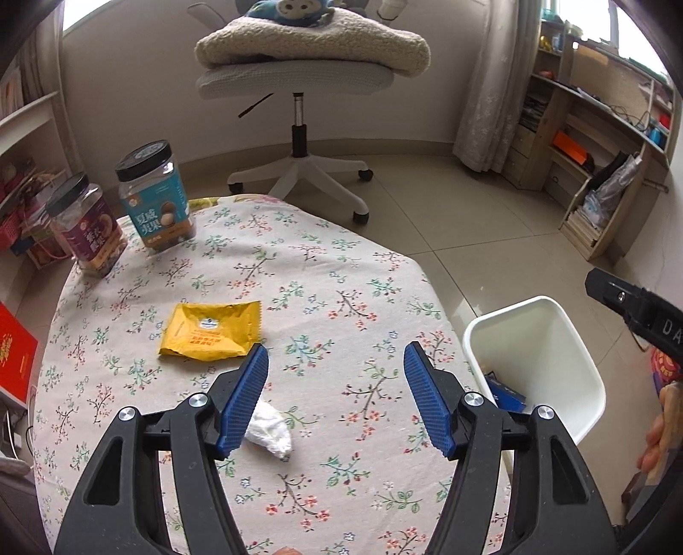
Query: Is the spot at (229, 293) nearer the camera than the spot at (224, 88), or is it the reverse?
Result: The spot at (229, 293) is in front.
Query: camera to the spot at (361, 330) longer than camera to the spot at (373, 192)?
Result: no
Query: Straight-line distance, the spot at (229, 293) to the spot at (373, 192) in cm?
Result: 81.6 cm or so.
Query: How far off is the spot at (115, 292) from whoever took this picture in cm?
Result: Around 29.7 cm.
Query: Please report the distance between the lens and the spot at (419, 501). (Unit: cm)
Result: The camera is 16.5 cm from the spot at (419, 501).
